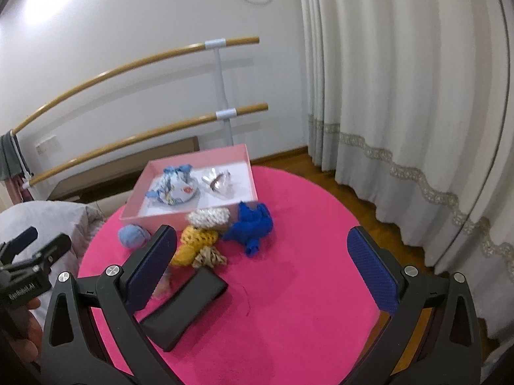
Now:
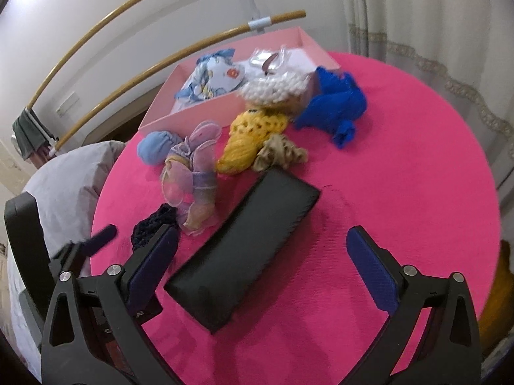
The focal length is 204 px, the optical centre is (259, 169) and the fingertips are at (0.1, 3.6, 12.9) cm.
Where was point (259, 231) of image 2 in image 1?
[191, 302]
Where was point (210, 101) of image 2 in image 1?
[170, 212]
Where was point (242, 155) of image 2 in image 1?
[185, 258]
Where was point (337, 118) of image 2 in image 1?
[247, 238]
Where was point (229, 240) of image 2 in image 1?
[175, 304]
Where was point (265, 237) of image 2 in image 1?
[194, 306]
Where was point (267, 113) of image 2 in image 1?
[204, 231]
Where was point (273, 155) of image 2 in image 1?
[204, 260]
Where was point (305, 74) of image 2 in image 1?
[228, 210]
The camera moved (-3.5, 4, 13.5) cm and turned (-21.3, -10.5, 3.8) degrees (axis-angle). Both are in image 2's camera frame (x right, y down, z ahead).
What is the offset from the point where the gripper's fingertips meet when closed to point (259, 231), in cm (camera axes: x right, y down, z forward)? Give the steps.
Same point in image 1: (191, 302)
Lens distortion: too large to triangulate
Depth ≈ 14.2 cm
Right of the camera = (x − centre x) × depth ÷ focal length = (259 − 259) × 14.2 ÷ 204 = 0.0 cm
Down from the camera = (y − centre y) × depth ÷ focal length = (231 − 169) × 14.2 ÷ 204 = 4.3 cm
Offset = (right, down, depth) − fingertips = (0.0, 4.3, 14.2) − (0.1, 3.6, 12.9) = (-0.1, 0.7, 1.3) cm
Between the fingers? maybe
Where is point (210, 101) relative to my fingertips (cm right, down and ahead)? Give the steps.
Same point in image 1: (170, 212)
Lens distortion: too large to triangulate
Depth ≈ 23.3 cm
Right of the camera ≈ -6.0 cm
Down from the camera ≈ -8.3 cm
Offset = (right, down, depth) − fingertips = (-6.0, -8.3, 23.3) − (0.1, 3.6, 12.9) = (-6.1, -11.9, 10.4) cm
Between the fingers? no
